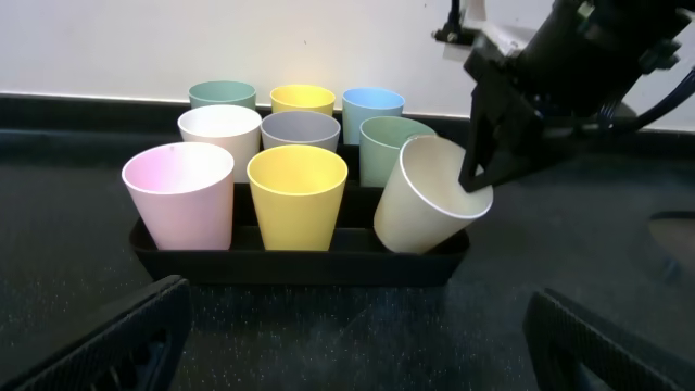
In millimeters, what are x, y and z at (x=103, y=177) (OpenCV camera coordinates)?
(-264, -21, 391)

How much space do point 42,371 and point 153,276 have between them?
0.776 ft

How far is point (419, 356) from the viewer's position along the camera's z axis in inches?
9.40

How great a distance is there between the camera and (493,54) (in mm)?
216

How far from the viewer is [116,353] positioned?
68 millimetres

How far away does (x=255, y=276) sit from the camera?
0.28 meters

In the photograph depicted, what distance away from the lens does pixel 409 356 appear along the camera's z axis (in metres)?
0.24

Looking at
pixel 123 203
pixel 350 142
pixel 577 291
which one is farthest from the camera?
pixel 350 142

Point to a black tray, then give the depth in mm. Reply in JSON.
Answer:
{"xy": [294, 266], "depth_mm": 270}

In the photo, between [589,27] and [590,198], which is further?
[590,198]

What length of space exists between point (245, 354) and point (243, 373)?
0.042ft

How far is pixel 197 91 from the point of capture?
1.307 ft

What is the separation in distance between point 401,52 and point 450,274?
294 mm

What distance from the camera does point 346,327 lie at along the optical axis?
25.5 cm

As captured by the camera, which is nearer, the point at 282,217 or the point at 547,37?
the point at 547,37

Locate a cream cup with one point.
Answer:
(429, 196)

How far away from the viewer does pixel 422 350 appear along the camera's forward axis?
243 millimetres

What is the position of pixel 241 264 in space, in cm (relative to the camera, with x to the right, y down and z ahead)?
(-7.4, 5.1, 26.6)

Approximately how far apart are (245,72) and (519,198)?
1.229ft
